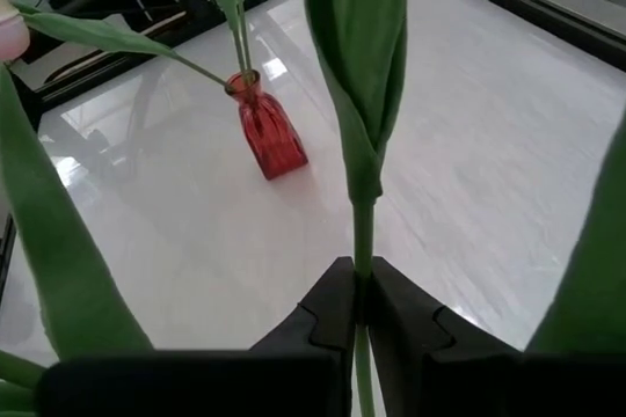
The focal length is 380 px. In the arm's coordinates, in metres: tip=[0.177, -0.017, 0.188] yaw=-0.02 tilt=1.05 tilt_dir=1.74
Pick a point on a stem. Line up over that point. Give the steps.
Stem: pixel (364, 207)
Going straight down, the gripper lands at: (360, 273)
Offset right in the image ≈ 0.006 m
Offset up in the image ≈ 0.008 m
Image right, in the arm's axes = (cos(yaw), sin(yaw)) = (cos(-0.02), sin(-0.02)) = (1.000, -0.020)
Image up, in the arm's axes = (-sin(yaw), cos(yaw)) = (0.020, 1.000)
Move = offset right × image right + offset up × image up = 0.006 × (1.000, -0.020) + 0.008 × (0.020, 1.000) = (0.006, 0.008) m
Target = tip + move = (0.177, -0.017) + (0.006, 0.008) = (0.183, -0.009) m
Distance to move = √(0.006² + 0.008²) = 0.010 m
Already lined up (within 0.02 m)? 0.010 < 0.02, so yes
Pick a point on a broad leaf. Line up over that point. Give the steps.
Broad leaf: pixel (92, 324)
Going straight down, the gripper lands at: (360, 273)
Offset right in the image ≈ -0.045 m
Offset up in the image ≈ -0.026 m
Image right, in the arm's axes = (cos(yaw), sin(yaw)) = (cos(-0.02), sin(-0.02)) = (1.000, -0.020)
Image up, in the arm's axes = (-sin(yaw), cos(yaw)) = (0.020, 1.000)
Move = offset right × image right + offset up × image up = -0.045 × (1.000, -0.020) + (-0.026) × (0.020, 1.000) = (-0.046, -0.025) m
Target = tip + move = (0.177, -0.017) + (-0.046, -0.025) = (0.131, -0.042) m
Distance to move = √((-0.046)² + (-0.025)²) = 0.052 m
Already lined up (within 0.02 m)? 0.052 ≥ 0.02, so no
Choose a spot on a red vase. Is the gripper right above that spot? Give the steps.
Red vase: pixel (271, 137)
Going straight down, the gripper lands at: (360, 273)
Offset right in the image ≈ -0.114 m
Offset up in the image ≈ 0.247 m
Image right, in the arm's axes = (cos(yaw), sin(yaw)) = (cos(-0.02), sin(-0.02)) = (1.000, -0.020)
Image up, in the arm's axes = (-sin(yaw), cos(yaw)) = (0.020, 1.000)
Move = offset right × image right + offset up × image up = -0.114 × (1.000, -0.020) + 0.247 × (0.020, 1.000) = (-0.109, 0.249) m
Target = tip + move = (0.177, -0.017) + (-0.109, 0.249) = (0.068, 0.232) m
Distance to move = √((-0.109)² + 0.249²) = 0.272 m
Lined up (within 0.02 m)? 0.272 ≥ 0.02, so no
